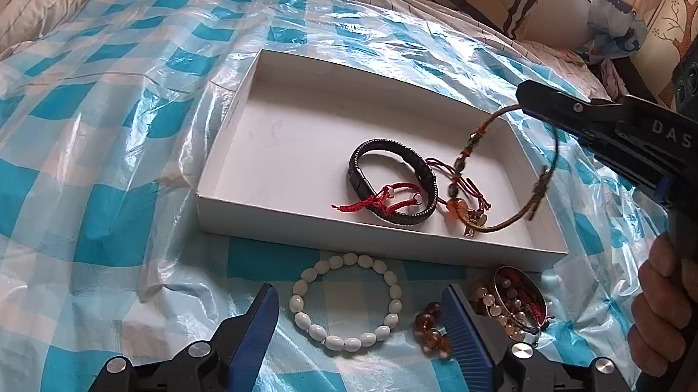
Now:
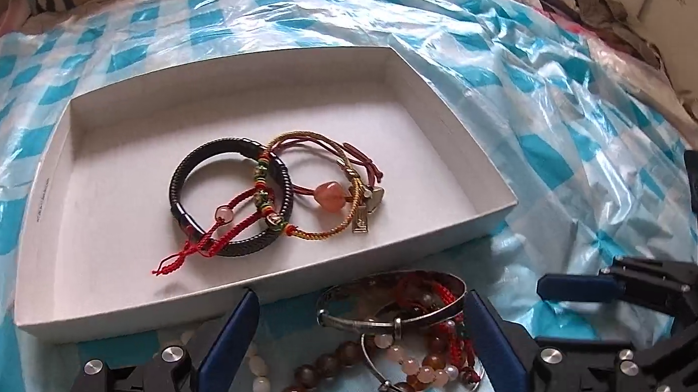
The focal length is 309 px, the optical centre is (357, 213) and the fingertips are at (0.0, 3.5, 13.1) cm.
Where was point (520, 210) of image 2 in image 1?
[564, 259]
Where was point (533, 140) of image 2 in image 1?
[582, 218]
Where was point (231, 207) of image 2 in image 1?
[393, 188]
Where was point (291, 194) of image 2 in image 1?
[434, 195]
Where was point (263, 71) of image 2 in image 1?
[414, 101]
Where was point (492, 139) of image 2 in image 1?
[557, 207]
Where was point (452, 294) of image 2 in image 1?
[533, 294]
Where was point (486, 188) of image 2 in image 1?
[548, 236]
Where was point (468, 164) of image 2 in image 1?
[539, 217]
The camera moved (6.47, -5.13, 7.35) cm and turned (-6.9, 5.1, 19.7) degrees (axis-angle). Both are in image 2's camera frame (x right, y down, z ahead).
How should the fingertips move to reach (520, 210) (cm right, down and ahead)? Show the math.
Same point in image 1: (564, 259)
Lens distortion: too large to triangulate
Estimated depth ≈ 20.2 cm
Right of the camera ≈ 11.8 cm
Down from the camera ≈ -0.2 cm
Offset = (right, down, depth) - fingertips = (11.8, -0.2, 20.2) - (0.0, 3.5, 13.1) = (11.8, -3.7, 7.1) cm
Would the fingertips close on that exact spot? no
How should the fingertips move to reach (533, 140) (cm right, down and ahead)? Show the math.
Same point in image 1: (582, 218)
Lens distortion: too large to triangulate
Estimated depth ≈ 24.5 cm
Right of the camera ≈ 16.2 cm
Down from the camera ≈ -6.6 cm
Offset = (right, down, depth) - fingertips = (16.2, -6.6, 24.5) - (0.0, 3.5, 13.1) = (16.2, -10.1, 11.4) cm
Would the fingertips close on that exact spot? no
